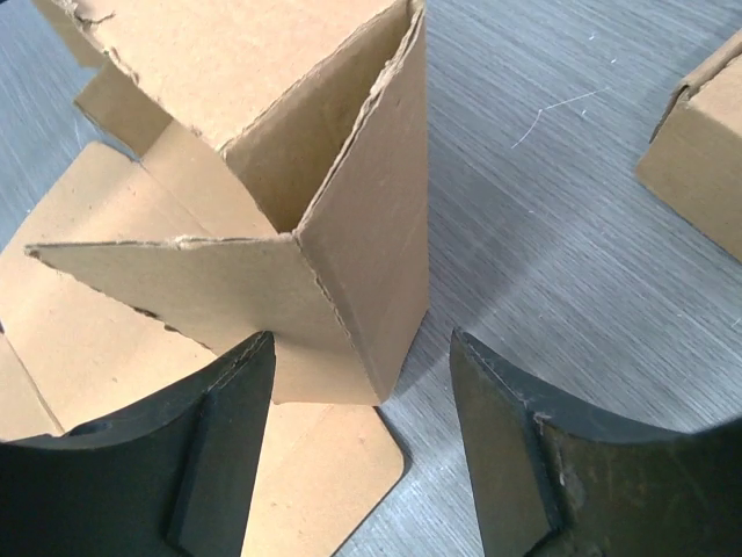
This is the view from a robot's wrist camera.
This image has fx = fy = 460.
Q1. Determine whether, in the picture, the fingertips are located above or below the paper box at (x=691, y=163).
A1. below

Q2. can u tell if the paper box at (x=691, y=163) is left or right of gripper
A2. right

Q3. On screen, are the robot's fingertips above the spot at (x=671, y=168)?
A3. no

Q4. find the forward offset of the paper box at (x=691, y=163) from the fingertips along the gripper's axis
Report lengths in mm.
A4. 92mm

